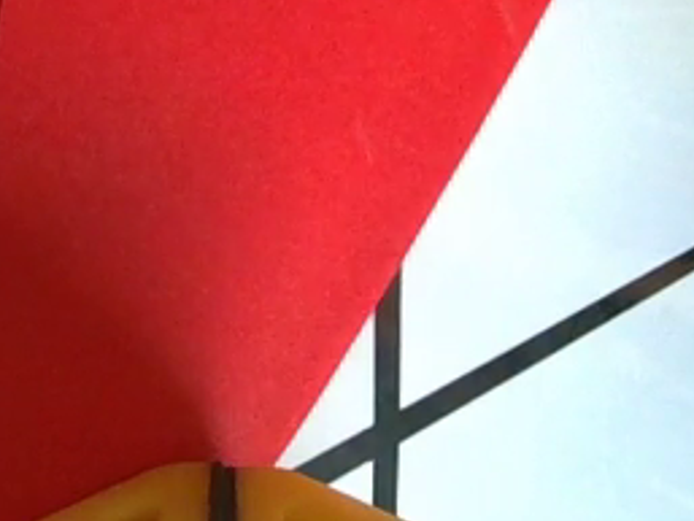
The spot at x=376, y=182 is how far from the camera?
0.103 metres
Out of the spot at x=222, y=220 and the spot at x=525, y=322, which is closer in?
The spot at x=222, y=220
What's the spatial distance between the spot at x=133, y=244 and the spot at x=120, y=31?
0.017 metres
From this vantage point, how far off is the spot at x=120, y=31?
0.077 metres
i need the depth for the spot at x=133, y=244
0.083 metres
